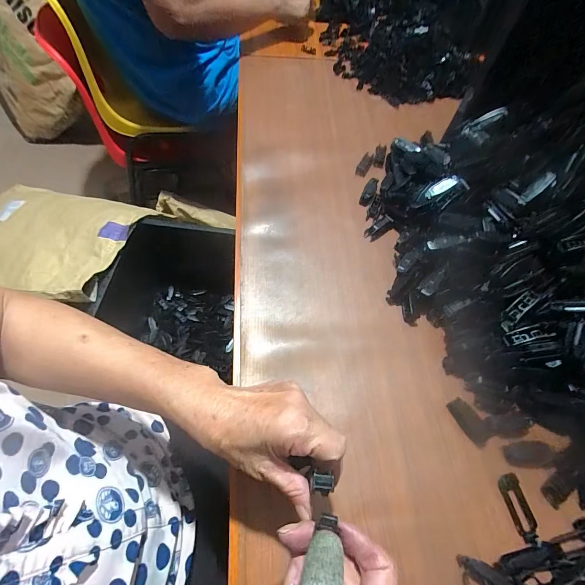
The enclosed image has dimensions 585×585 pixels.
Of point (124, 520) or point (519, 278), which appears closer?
point (124, 520)

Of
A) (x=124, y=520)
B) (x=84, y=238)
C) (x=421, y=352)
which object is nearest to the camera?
(x=124, y=520)

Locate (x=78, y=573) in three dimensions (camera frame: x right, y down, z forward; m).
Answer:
(-0.157, 0.207, 0.244)

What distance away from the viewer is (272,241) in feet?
1.59

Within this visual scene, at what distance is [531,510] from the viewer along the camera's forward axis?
13.28 inches

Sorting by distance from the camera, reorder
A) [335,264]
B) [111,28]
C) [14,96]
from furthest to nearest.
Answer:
[14,96] > [111,28] > [335,264]

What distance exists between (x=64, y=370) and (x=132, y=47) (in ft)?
2.40

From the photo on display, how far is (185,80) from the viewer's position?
80.3cm

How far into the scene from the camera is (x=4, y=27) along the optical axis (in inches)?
42.73

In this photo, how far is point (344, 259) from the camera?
479 mm

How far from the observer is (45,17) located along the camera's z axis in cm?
84.0

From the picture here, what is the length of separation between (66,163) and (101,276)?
4.082 feet

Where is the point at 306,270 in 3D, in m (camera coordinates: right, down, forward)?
(0.019, -0.031, 0.463)

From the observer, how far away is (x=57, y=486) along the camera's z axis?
10.31 inches

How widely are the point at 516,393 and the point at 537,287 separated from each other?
126 millimetres

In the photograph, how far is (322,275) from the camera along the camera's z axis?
1.511 ft

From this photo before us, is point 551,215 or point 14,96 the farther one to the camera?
point 14,96

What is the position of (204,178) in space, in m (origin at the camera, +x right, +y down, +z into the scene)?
(-0.271, -0.349, 1.017)

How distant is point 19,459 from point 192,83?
0.86m

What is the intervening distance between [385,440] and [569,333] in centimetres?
22.7

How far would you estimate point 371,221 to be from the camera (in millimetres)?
517

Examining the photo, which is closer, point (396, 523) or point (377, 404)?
point (396, 523)

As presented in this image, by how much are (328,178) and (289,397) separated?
423mm
